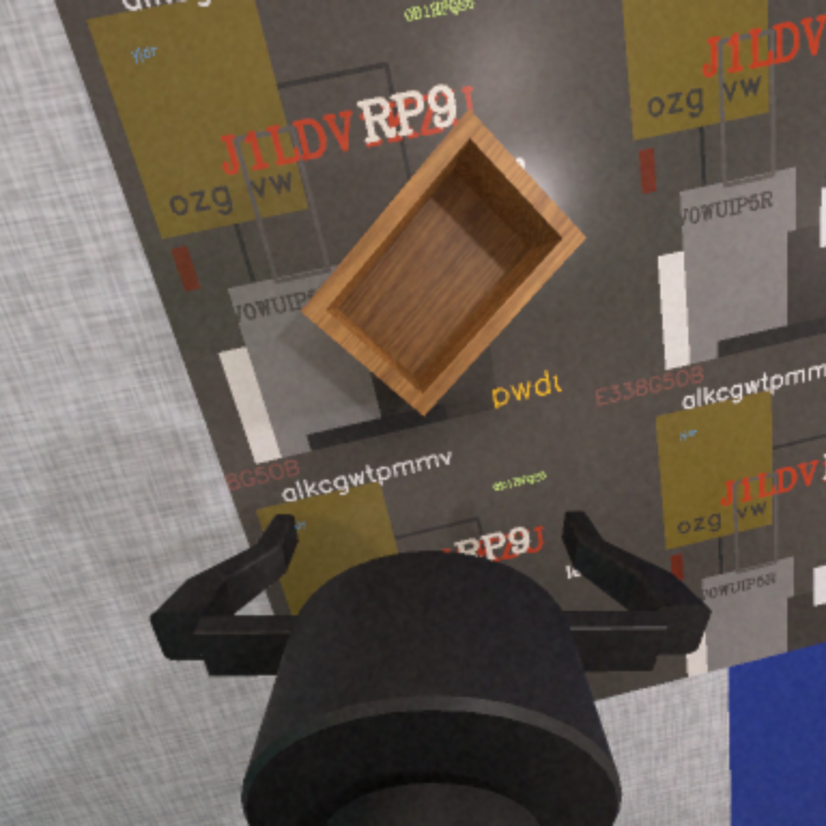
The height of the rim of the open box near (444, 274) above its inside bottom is 4.2 centimeters.
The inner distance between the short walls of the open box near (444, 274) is 8.2 centimeters.
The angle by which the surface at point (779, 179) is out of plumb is 90 deg.
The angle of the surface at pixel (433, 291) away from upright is 90 deg.
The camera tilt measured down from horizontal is 76 deg.
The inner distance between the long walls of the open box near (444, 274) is 5.1 centimeters.
